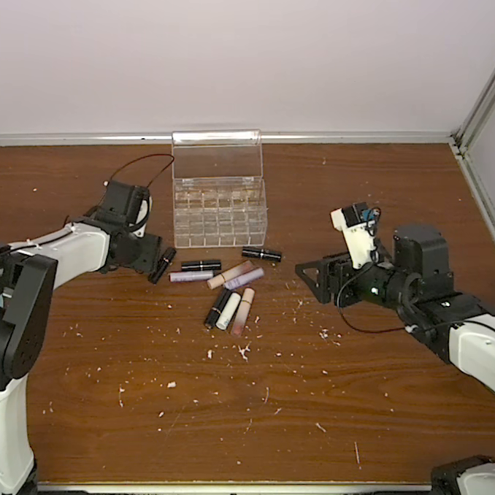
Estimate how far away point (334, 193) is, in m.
1.141
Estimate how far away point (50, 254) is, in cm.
59.2
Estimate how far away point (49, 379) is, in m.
0.884
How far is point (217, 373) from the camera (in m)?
0.887
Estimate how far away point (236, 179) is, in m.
1.040
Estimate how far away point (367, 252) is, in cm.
76.9
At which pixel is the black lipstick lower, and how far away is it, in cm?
(223, 294), 97.1 cm
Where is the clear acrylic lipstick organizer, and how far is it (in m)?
(218, 189), 1.093 m
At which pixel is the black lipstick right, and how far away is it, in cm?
(248, 250), 103.5 cm
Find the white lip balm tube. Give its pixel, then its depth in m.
(231, 304), 0.954 m
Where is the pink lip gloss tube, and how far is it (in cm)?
(244, 309), 94.5 cm
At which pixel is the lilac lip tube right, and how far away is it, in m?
(252, 275), 0.994 m
